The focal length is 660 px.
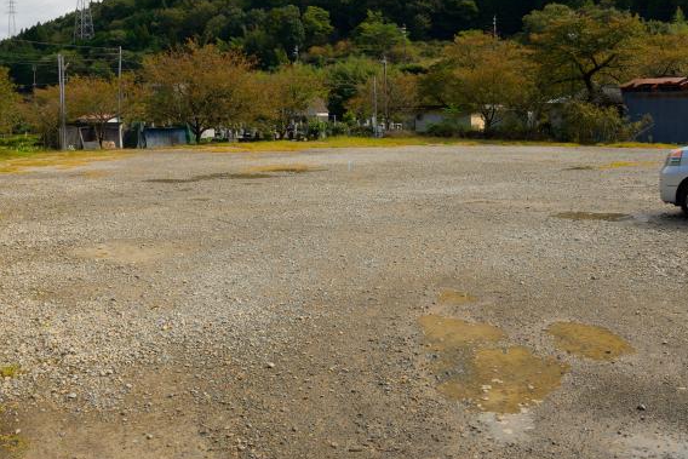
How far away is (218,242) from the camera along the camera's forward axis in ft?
26.6

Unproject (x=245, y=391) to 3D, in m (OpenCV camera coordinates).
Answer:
(-0.56, 0.92, 3.85)

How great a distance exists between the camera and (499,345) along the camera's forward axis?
4.48 metres

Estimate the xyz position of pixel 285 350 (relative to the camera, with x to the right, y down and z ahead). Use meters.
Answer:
(-0.39, 0.80, 4.45)

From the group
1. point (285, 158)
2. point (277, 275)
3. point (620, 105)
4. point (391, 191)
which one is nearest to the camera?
point (277, 275)

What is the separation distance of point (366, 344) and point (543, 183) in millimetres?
10615

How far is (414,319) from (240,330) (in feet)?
4.25

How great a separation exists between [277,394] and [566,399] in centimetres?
160

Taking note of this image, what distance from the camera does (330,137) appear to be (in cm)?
4762

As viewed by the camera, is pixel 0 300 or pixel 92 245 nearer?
pixel 0 300

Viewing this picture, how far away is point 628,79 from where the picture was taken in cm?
3922

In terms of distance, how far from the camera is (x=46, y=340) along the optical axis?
183 inches

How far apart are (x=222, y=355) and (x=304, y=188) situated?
9.83 metres

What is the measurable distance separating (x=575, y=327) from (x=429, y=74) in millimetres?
49999

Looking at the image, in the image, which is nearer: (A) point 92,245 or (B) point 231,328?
(B) point 231,328

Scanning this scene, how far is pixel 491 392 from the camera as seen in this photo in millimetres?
3786

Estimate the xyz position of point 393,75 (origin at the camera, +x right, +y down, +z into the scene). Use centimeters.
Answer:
(465, -1460, 6227)

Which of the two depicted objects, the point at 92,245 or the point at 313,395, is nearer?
the point at 313,395

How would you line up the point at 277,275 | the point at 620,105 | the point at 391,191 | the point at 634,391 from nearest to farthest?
1. the point at 634,391
2. the point at 277,275
3. the point at 391,191
4. the point at 620,105

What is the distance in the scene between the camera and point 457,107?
4788cm

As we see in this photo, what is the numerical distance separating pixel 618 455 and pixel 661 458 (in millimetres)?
189

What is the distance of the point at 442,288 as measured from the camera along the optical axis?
5826 millimetres

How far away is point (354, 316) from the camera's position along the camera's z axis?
511cm
